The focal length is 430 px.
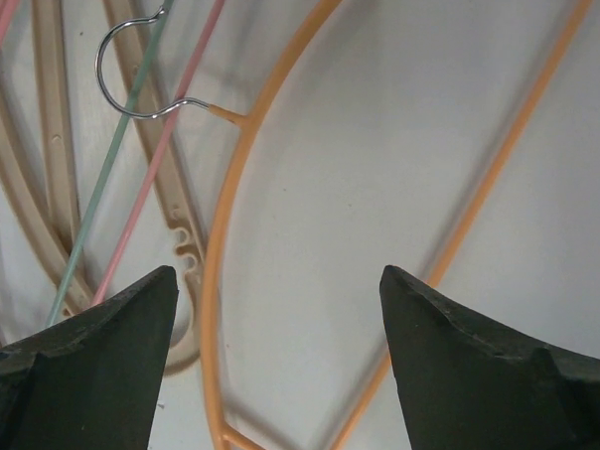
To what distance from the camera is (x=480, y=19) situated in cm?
20.0

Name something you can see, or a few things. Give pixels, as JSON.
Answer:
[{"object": "orange hanger", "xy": [215, 234]}]

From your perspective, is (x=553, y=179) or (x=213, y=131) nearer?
(x=553, y=179)

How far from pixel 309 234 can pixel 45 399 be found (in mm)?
164

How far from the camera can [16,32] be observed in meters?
0.240

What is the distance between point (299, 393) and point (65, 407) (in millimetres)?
171

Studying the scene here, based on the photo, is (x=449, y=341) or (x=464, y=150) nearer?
(x=449, y=341)

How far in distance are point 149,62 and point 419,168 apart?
0.502ft

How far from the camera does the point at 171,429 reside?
24.2cm

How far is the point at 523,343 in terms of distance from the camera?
3.28 inches

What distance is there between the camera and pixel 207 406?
0.229m

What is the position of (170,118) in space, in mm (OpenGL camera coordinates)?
(-69, 57, -225)

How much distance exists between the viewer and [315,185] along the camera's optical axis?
0.218m

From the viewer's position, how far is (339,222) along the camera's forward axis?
217 mm

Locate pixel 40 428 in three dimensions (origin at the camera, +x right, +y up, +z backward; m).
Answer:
(-0.040, -0.031, -0.063)

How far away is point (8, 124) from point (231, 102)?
0.138 metres

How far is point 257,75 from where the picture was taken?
220mm

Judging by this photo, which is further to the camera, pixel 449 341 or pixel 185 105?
pixel 185 105
